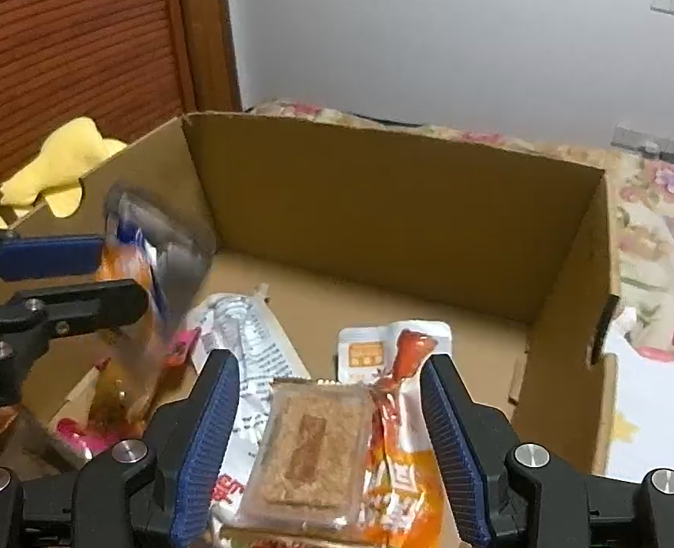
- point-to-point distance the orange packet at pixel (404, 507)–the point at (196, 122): 0.293 metres
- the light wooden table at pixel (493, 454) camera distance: no light wooden table in view
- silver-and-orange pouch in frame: yes
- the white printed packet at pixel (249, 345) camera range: 0.286 metres
